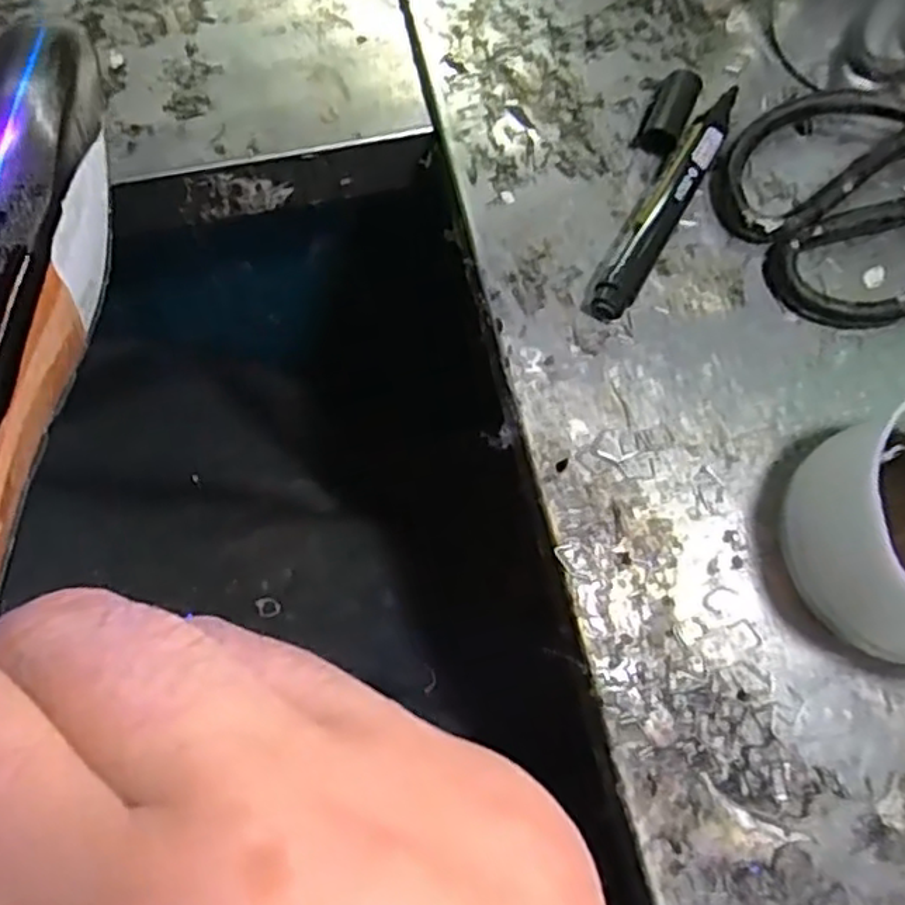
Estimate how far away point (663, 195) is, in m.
0.330
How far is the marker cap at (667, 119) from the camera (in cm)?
34.9
